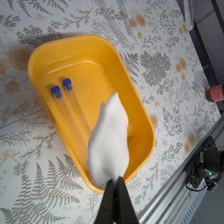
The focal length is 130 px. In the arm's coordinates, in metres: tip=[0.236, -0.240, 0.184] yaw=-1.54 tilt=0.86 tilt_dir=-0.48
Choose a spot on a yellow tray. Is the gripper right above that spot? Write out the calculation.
Yellow tray: pixel (107, 63)
Where the gripper would land: (79, 165)
Gap right in the image ≈ 0.058 m
Gap up in the image ≈ 0.188 m
Image right, in the arm's axes = (cos(yaw), sin(yaw)) = (cos(-1.54), sin(-1.54)) = (0.031, -1.000)
Image up, in the arm's axes = (-sin(yaw), cos(yaw)) = (1.000, 0.031)
Move = gap right · image right + gap up · image up = 0.058 · (0.031, -1.000) + 0.188 · (1.000, 0.031) = (0.190, -0.052) m
Goal = tip + move = (0.236, -0.240) + (0.190, -0.052) = (0.426, -0.292) m
Distance to move = √(0.190² + (-0.052)²) = 0.197 m
Lined up (within 0.02 m)? 0.197 ≥ 0.02, so no
